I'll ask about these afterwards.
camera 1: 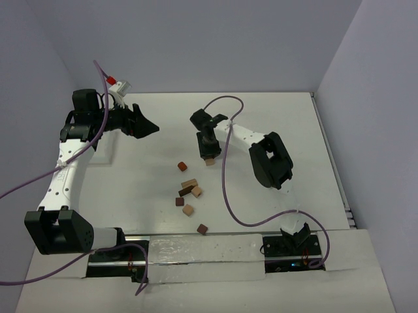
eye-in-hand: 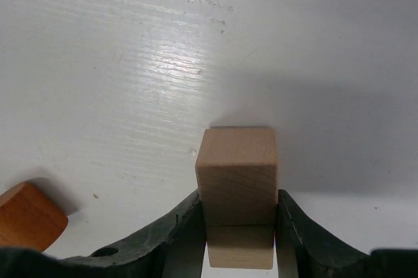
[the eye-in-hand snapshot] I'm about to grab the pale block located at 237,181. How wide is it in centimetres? 2.9
